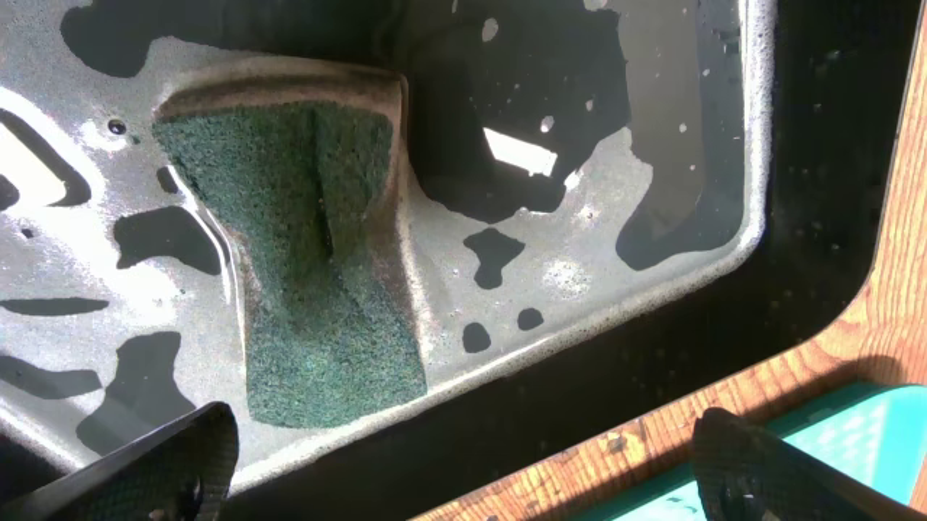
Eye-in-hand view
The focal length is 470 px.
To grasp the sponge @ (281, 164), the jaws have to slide left.
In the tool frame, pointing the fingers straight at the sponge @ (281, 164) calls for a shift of 3.7 cm left and 4.8 cm up.
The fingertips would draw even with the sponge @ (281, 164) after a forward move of 1 inch.
